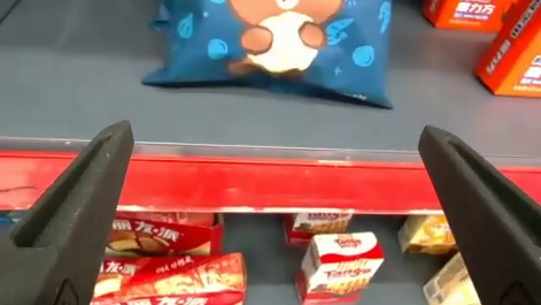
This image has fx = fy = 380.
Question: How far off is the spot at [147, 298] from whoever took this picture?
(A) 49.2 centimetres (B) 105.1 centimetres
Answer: A

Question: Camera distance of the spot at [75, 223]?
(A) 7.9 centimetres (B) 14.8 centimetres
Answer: A

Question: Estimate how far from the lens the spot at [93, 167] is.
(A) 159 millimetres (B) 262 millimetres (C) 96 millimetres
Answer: C

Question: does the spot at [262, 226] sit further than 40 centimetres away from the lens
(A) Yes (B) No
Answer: A

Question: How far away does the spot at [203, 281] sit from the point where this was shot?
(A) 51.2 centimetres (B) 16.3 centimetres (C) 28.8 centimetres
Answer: A

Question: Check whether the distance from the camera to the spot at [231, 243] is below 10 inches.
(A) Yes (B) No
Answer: B

